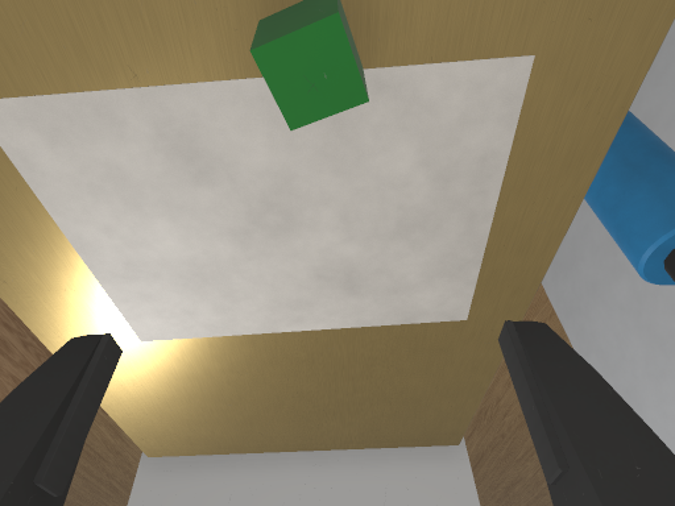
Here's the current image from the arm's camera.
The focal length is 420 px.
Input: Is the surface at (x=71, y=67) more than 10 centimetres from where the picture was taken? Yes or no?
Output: yes
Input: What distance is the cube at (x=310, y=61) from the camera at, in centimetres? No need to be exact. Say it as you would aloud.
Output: twenty-two centimetres
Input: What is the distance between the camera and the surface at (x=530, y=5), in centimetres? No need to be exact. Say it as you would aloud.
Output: twenty-five centimetres
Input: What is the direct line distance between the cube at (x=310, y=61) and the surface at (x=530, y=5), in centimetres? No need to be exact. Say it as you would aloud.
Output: fourteen centimetres
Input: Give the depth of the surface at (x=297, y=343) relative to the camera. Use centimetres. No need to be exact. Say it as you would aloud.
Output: forty-nine centimetres
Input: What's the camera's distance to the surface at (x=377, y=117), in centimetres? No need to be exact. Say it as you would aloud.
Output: twenty-nine centimetres
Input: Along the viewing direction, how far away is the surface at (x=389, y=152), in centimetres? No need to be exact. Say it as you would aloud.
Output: thirty-one centimetres
